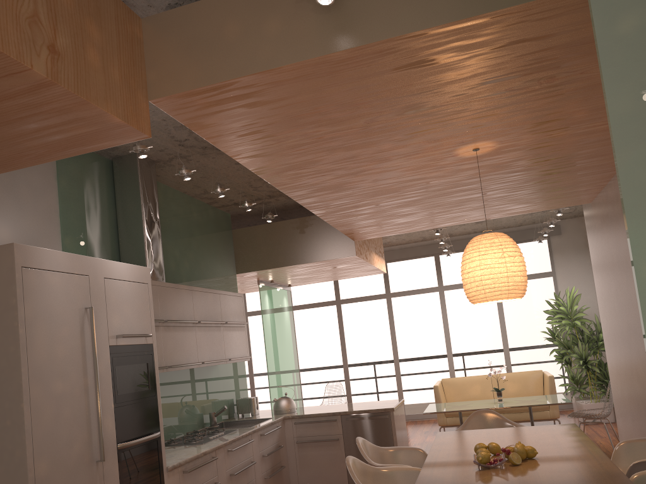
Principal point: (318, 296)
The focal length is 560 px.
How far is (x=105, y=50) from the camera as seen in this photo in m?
2.27

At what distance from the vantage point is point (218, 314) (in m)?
5.56

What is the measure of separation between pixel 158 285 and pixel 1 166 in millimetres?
2001

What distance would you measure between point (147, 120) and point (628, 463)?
3791 mm

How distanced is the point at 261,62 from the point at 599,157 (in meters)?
3.03

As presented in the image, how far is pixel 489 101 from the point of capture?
2966mm

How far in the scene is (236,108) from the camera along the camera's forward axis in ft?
8.93

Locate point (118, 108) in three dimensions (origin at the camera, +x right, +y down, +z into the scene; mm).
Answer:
(-830, -776, 2305)

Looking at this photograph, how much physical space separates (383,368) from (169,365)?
6.81 metres

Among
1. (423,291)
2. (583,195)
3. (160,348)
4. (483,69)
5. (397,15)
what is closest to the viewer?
(397,15)

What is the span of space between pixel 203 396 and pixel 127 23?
4.07 meters

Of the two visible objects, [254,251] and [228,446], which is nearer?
[228,446]

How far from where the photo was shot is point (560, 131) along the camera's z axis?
11.7 ft

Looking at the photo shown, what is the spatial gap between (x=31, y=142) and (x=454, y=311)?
9017 millimetres

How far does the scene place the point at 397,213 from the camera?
5388mm

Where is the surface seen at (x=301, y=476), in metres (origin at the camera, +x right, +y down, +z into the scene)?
(-0.19, 1.92, 5.91)

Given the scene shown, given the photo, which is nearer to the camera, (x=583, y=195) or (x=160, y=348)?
(x=160, y=348)

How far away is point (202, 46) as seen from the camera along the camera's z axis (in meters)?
2.48

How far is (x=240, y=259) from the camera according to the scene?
23.1 ft

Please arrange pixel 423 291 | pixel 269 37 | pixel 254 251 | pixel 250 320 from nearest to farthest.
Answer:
pixel 269 37 → pixel 254 251 → pixel 423 291 → pixel 250 320

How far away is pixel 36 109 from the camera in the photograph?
7.02 feet

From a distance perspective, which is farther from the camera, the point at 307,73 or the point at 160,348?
the point at 160,348

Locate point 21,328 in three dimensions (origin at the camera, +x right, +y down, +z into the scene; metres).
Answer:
(-1.47, 0.16, 2.75)
